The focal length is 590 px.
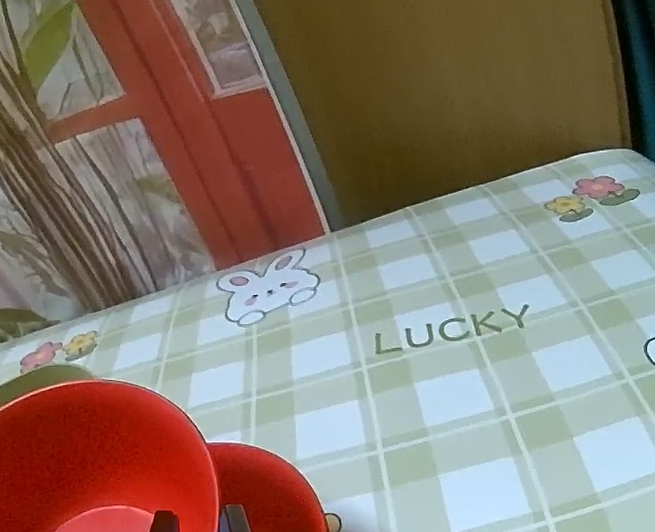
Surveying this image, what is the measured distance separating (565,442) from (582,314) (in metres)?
0.09

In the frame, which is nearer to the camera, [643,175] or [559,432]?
[559,432]

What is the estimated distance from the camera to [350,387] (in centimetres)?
32.3

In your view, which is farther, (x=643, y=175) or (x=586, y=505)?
(x=643, y=175)

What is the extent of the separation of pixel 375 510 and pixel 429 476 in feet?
0.10

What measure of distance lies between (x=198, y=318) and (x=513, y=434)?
0.25m

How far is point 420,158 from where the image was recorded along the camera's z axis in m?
0.54

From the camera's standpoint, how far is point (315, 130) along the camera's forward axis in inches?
19.51

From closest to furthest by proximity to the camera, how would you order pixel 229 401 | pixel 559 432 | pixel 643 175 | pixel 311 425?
pixel 559 432, pixel 311 425, pixel 229 401, pixel 643 175

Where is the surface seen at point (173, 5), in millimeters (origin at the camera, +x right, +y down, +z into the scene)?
(-106, -205, 419)

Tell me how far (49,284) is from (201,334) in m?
0.22

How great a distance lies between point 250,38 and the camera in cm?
44.0

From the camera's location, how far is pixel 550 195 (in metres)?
0.45

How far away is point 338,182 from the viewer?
52.2 cm

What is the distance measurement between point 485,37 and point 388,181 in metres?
0.16

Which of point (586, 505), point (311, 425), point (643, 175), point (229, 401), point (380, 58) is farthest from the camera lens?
point (380, 58)

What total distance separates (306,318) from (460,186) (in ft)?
0.80

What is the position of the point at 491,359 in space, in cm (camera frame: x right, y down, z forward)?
(8.9, 4.7, 31.2)

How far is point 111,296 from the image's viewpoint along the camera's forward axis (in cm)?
55.6

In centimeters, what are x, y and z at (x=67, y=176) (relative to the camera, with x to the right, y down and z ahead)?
(-21.8, -8.4, 47.9)

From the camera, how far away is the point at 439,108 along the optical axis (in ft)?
1.70

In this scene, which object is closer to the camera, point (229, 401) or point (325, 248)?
point (229, 401)

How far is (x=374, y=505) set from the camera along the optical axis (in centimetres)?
25.2
